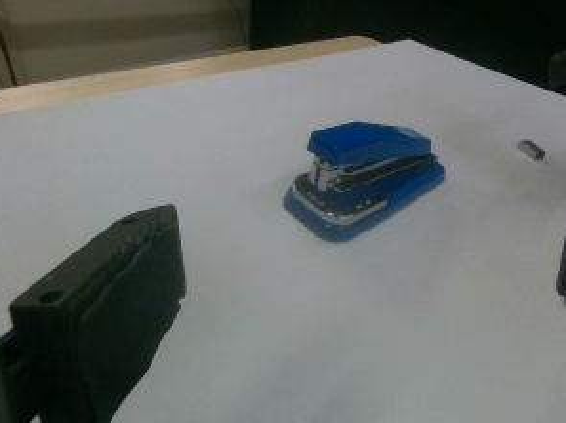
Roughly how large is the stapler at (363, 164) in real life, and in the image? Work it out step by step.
True span ≈ 10.5 cm
Endpoints: (290, 212), (414, 133)
Span in the image = √((414 - 290)² + (212 - 133)²) = 147 px
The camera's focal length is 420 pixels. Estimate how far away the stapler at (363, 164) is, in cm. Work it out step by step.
Distance from the camera = focal length · true span / span in the image = 420 · 10.5 / 147 = 30.0 cm
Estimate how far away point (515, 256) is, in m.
0.276
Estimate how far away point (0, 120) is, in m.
0.316
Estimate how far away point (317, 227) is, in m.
0.261
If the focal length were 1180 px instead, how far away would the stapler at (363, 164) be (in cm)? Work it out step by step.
Distance from the camera = focal length · true span / span in the image = 1180 · 10.5 / 147 = 84.3 cm
